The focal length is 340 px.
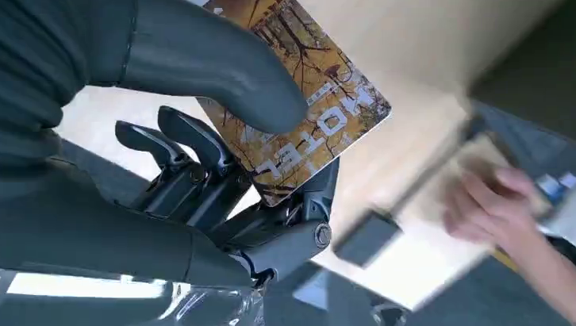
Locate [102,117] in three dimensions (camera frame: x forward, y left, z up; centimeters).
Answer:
(29.3, 15.7, 3.8)

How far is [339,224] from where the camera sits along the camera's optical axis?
0.41 meters

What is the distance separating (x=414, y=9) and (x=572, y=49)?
120 mm

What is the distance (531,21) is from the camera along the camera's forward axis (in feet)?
1.00

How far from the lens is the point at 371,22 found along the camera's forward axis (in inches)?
11.10

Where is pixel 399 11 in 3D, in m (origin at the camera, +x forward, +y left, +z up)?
(0.282, -0.093, 0.127)

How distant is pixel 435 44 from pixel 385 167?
137mm

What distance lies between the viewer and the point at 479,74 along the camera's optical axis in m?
0.33

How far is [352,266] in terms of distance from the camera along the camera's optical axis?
1.528ft

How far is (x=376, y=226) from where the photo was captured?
407 millimetres

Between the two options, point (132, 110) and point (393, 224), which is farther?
point (393, 224)

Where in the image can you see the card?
(328, 116)

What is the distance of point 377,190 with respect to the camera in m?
0.40

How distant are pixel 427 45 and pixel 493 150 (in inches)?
6.93

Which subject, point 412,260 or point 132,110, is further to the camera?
point 412,260

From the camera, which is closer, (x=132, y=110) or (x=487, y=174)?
(x=132, y=110)

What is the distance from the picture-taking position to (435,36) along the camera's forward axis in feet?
0.99

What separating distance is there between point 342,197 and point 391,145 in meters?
0.08
